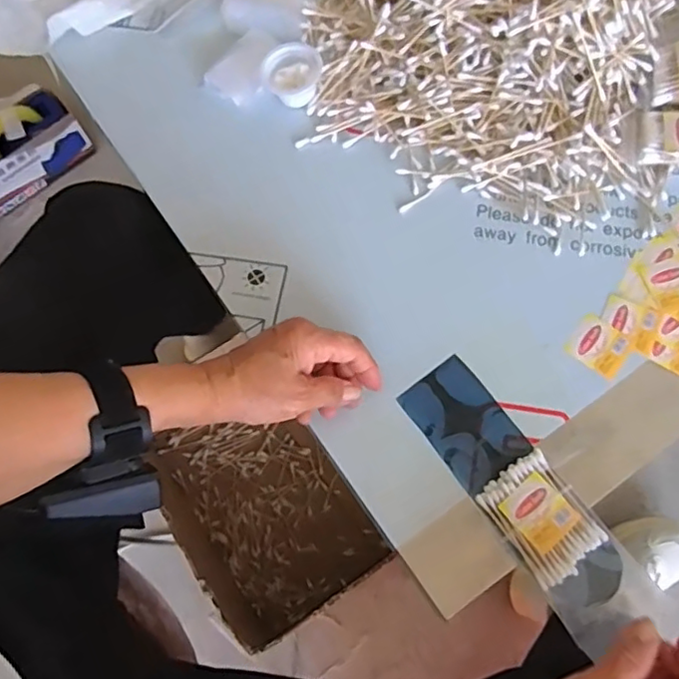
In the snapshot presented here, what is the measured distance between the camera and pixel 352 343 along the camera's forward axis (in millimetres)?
433

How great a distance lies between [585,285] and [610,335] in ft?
0.15

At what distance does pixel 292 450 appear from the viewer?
895 millimetres

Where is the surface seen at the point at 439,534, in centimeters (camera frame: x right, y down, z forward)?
(7.0, 13.8, 42.6)

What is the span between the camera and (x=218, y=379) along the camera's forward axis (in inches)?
15.34

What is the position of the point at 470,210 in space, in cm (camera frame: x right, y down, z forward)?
(10.9, -10.7, 51.2)

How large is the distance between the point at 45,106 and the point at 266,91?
0.64 m

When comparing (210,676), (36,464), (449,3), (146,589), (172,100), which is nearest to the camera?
(36,464)

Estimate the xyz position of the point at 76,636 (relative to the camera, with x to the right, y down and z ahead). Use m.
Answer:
(-0.166, 0.188, 0.388)

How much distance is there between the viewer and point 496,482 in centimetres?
43.4

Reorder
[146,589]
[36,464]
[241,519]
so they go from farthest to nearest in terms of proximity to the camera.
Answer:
[241,519], [146,589], [36,464]

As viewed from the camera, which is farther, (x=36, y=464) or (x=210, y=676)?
(x=210, y=676)

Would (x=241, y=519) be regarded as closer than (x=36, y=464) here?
No

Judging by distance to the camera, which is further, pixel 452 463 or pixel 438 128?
pixel 438 128

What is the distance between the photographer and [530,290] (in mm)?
489

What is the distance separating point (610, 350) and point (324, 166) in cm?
28.3

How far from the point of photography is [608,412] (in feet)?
1.48

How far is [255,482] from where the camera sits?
0.88 m

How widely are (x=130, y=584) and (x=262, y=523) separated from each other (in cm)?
40.6

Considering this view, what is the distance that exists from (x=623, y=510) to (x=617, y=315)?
1.615 ft

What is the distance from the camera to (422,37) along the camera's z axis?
0.53 m

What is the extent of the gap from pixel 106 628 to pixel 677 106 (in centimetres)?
58.5

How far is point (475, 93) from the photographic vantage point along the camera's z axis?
521 mm
